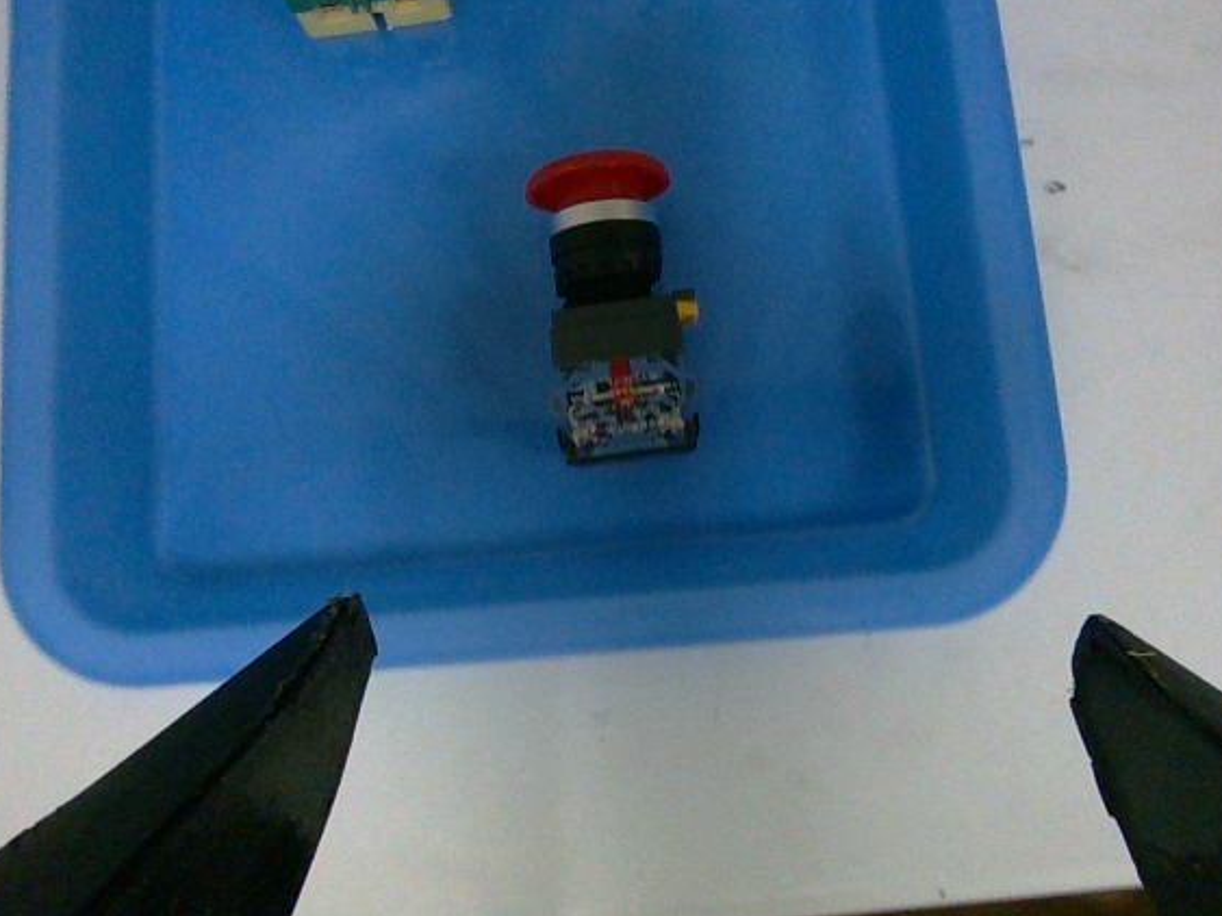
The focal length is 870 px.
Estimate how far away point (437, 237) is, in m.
0.253
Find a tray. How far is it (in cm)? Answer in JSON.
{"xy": [278, 367], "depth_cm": 24.9}
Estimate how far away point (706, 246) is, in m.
0.250
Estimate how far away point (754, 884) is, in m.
0.228
